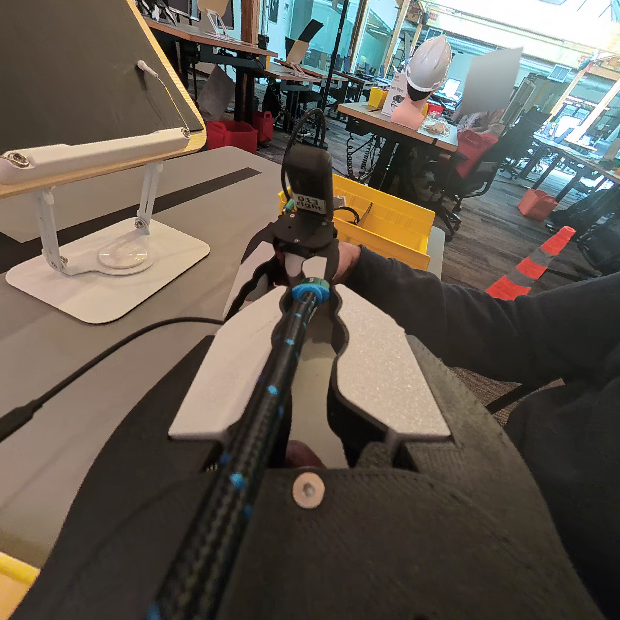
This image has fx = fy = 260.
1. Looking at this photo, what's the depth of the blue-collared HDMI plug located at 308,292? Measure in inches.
5 in.
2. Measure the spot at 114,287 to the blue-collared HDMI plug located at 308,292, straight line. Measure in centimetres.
36 cm.
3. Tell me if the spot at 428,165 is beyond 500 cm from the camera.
No.
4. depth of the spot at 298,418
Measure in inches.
12 in.
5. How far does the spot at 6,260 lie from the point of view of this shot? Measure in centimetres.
36 cm.
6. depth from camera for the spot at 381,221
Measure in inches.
24 in.
